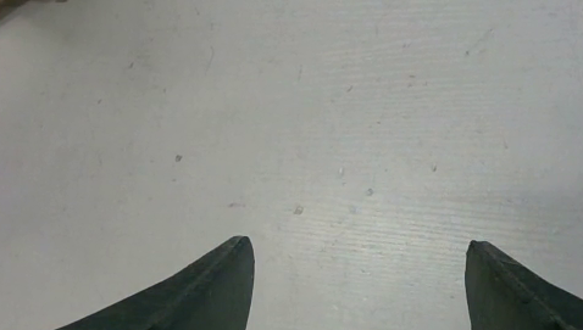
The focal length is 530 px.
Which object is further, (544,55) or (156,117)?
(156,117)

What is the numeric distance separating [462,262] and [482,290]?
14.4 cm

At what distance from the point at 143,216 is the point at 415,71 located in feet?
0.634

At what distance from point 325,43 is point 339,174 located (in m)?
0.086

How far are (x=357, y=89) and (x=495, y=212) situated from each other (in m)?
0.108

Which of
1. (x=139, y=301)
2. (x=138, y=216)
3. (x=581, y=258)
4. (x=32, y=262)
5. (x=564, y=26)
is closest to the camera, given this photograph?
(x=139, y=301)

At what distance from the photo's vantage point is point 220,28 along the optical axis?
1.209 feet

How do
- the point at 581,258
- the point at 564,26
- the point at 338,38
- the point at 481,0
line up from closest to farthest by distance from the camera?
the point at 581,258 < the point at 564,26 < the point at 481,0 < the point at 338,38

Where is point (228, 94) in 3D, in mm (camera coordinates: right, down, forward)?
(-39, -45, 351)

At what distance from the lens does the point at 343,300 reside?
0.923ft

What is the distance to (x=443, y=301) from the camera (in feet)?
0.848

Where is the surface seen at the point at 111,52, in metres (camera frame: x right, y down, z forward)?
(-0.127, -0.080, 0.405)

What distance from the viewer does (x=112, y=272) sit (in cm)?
35.1

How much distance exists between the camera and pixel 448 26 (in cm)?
29.8

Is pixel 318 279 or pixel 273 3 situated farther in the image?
pixel 273 3

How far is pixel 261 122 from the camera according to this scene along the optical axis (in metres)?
0.334

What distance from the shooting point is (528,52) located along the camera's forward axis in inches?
10.77

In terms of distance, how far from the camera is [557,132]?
0.838ft

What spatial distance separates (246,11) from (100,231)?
0.174m

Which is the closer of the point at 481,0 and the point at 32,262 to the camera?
the point at 481,0

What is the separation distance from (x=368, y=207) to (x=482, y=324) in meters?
0.167

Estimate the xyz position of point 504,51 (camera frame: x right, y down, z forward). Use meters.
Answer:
(0.117, -0.063, 0.279)

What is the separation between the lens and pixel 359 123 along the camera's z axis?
1.002 ft
